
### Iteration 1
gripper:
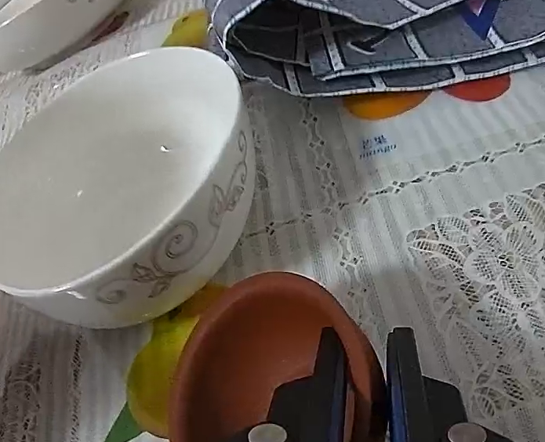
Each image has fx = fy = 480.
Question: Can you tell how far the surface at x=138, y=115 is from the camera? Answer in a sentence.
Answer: It's about 21.5 centimetres away.

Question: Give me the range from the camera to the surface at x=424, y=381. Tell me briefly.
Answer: Estimated at 9.2 centimetres.

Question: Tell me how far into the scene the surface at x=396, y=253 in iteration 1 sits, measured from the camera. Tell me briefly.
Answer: Around 17.4 centimetres.

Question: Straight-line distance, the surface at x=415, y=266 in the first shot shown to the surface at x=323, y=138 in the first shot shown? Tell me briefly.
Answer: About 8.2 centimetres.


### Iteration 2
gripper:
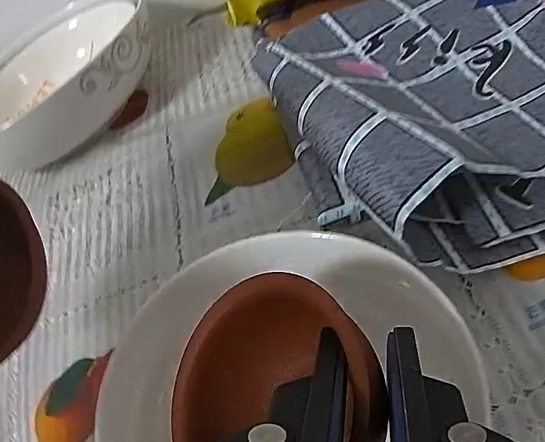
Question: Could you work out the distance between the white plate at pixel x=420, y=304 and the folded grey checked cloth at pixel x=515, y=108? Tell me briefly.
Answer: Around 12.9 centimetres, point to point.

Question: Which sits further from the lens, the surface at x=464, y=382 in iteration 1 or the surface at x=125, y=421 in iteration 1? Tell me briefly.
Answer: Looks like the surface at x=125, y=421 in iteration 1.

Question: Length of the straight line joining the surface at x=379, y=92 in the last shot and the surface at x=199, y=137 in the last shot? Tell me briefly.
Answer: Just about 13.9 centimetres.

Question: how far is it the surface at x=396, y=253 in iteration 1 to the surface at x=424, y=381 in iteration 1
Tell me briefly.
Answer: Roughly 8.6 centimetres.

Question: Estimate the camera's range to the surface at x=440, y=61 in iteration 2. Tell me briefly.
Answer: Close to 23.7 centimetres.

